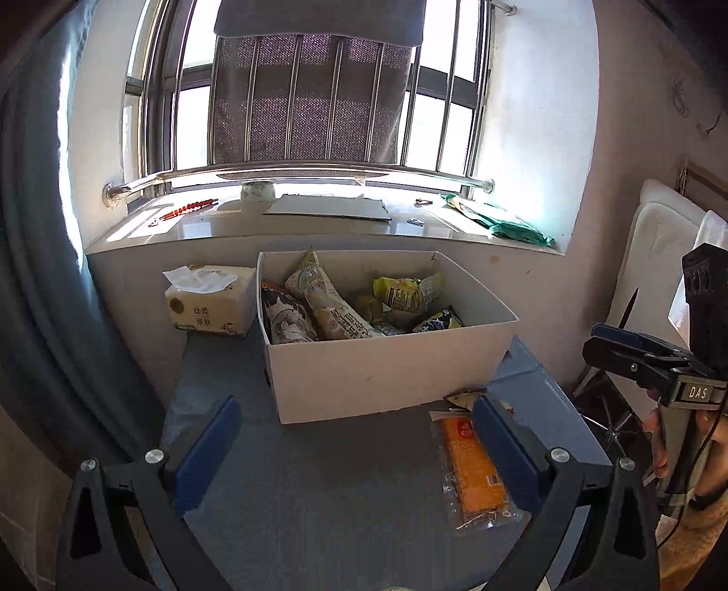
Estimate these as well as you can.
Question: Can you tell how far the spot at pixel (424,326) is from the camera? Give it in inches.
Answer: 15.3 inches

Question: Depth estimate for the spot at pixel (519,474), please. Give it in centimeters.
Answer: 6.5 centimeters

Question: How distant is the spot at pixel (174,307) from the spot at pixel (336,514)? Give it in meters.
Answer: 0.360 meters

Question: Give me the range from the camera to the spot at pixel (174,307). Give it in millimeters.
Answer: 363 millimeters

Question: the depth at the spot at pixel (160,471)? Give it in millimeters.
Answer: 55 millimeters

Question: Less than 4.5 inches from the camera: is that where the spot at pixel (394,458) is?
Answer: no

